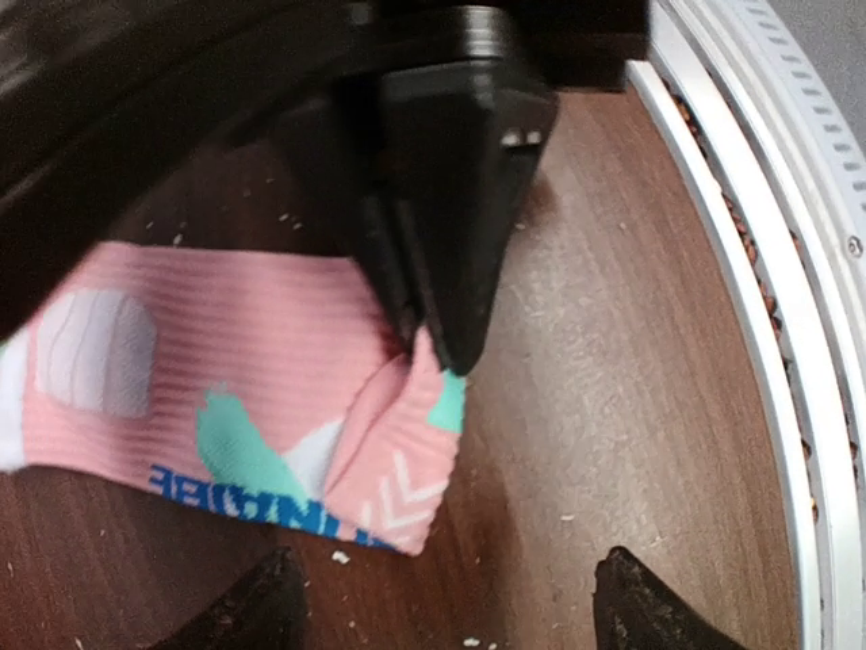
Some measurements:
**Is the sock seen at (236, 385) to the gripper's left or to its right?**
Left, I think.

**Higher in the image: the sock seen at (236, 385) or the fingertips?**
The sock seen at (236, 385) is higher in the image.

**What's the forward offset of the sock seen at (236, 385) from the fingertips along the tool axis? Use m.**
Approximately 0.048 m.

